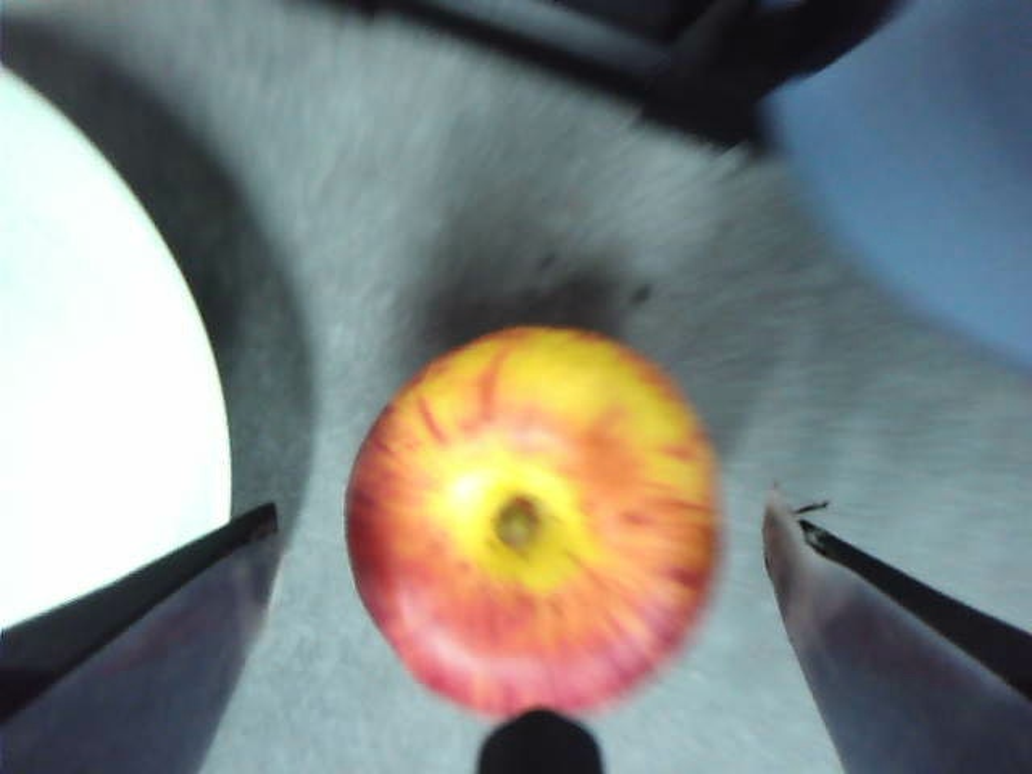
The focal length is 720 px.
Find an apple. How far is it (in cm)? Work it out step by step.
Position in the image: (536, 511)
Endpoints: (346, 532), (718, 507)
Span in the image = √((718 − 346)² + (532 − 507)²) = 373 px
Real span ≈ 6.5 cm
Depth = focal length × real span / span in the image = 720 × 6.5 / 373 = 12.5 cm
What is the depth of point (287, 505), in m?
0.185
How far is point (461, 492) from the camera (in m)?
0.122
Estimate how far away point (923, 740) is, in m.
0.091
